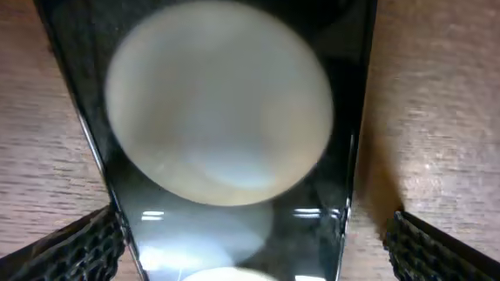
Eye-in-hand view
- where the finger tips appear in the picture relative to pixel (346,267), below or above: above
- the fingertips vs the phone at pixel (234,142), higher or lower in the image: lower
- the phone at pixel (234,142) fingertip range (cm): 3.4
